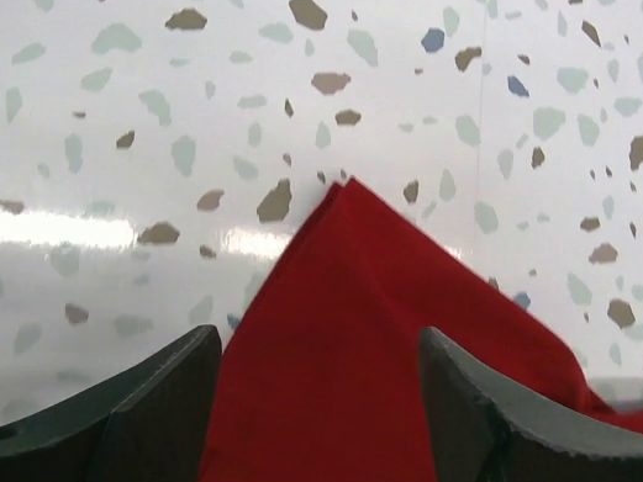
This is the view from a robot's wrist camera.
Prompt: The point at <409, 15> is how far from the camera? Tell me briefly.
Response: Close to 268 millimetres.

Prompt: The point at <220, 207> is how far from the camera? Tell me briefly.
Response: Close to 242 millimetres.

Prompt: The point at <362, 369> is how far from the camera? Tell me briefly.
Response: Close to 243 millimetres.

Prompt: The point at <639, 86> is how far from the camera? Tell me briefly.
Response: Close to 295 millimetres.

Prompt: The point at <625, 276> is how far from the camera? Tell me briefly.
Response: Close to 285 millimetres.

Prompt: The point at <296, 466> is how far from the camera? Tell me briefly.
Response: Close to 234 millimetres.

Prompt: The point at <452, 249> — depth? Tell me briefly.
Response: Looks like 264 millimetres.

Prompt: Find the real distance, not the image one, between the point at <296, 466> and the point at <625, 276>. Answer in a sentence.
Response: They're about 224 millimetres apart.

